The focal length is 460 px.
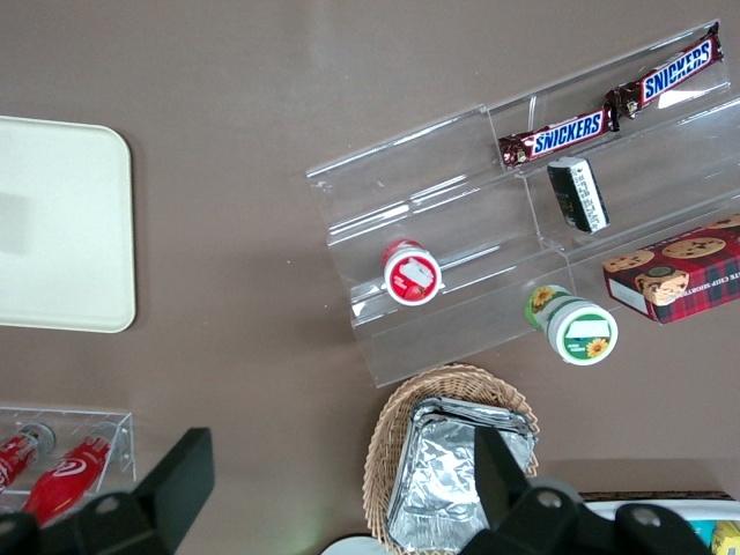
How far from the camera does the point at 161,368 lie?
0.61m

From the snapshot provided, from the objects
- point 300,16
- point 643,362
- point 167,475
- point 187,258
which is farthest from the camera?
point 643,362

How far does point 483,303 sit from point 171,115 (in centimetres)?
41.4

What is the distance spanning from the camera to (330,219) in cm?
56.5

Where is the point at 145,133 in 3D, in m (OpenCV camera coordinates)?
(-0.270, -0.164, 0.538)

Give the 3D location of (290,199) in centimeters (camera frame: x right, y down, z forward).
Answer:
(-10.5, -9.1, 56.0)

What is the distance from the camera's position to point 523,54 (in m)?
0.53

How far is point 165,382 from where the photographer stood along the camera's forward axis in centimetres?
61.7

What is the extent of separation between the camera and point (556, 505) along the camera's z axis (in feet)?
0.32

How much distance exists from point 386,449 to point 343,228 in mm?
298

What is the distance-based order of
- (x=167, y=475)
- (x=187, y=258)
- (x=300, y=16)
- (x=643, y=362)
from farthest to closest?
(x=643, y=362) > (x=187, y=258) > (x=300, y=16) > (x=167, y=475)

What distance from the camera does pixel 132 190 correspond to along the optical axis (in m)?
0.55

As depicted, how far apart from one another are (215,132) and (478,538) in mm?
541

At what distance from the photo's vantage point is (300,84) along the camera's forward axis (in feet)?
1.73

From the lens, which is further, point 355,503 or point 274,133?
point 355,503

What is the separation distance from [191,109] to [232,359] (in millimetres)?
314

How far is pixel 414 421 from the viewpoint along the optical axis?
1.835 ft

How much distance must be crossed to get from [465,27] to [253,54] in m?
0.24

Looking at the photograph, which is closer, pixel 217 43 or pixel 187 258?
pixel 217 43

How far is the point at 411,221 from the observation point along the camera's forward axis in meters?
0.56

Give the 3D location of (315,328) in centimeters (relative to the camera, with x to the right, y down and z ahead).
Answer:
(-8.1, 7.2, 60.3)

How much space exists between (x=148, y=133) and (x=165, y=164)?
39 mm

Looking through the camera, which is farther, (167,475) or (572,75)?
(572,75)
